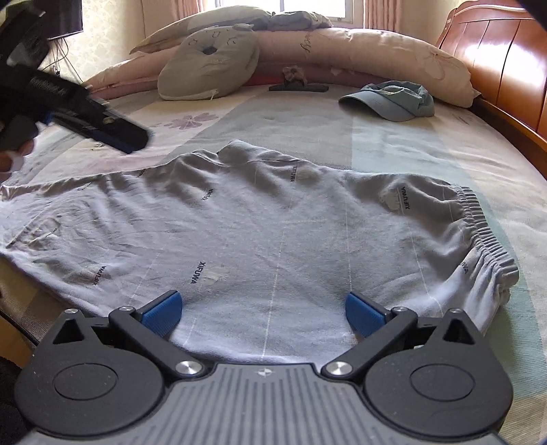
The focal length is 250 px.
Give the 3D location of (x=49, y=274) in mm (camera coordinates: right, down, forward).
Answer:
(-191, 35, 164)

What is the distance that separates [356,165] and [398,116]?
0.913 ft

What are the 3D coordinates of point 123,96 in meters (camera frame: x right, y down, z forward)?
(-0.656, -0.647, 0.930)

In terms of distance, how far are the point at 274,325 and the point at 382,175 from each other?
0.535 ft

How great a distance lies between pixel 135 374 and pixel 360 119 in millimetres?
480

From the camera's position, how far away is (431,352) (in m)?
0.053

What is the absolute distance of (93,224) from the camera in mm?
213

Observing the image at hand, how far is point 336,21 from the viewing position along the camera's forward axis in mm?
1659

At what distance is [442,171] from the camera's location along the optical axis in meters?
0.261

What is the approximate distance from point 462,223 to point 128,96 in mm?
1261

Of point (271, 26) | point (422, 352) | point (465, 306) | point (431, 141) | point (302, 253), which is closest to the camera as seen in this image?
point (422, 352)

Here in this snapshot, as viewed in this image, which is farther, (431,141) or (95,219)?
(431,141)

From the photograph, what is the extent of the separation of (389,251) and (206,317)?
0.426 ft

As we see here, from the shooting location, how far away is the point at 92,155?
1.246 ft

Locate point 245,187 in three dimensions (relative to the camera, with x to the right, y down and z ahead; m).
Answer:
(-0.017, -0.045, 0.234)

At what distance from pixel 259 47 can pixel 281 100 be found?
318mm

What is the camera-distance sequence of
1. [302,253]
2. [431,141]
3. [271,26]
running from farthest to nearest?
[271,26] → [431,141] → [302,253]

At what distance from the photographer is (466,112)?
0.574m

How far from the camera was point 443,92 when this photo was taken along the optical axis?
557mm

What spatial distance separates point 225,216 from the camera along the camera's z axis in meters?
0.206

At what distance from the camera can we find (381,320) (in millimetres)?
91

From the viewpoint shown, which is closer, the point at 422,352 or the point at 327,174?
the point at 422,352

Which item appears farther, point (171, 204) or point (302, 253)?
point (171, 204)
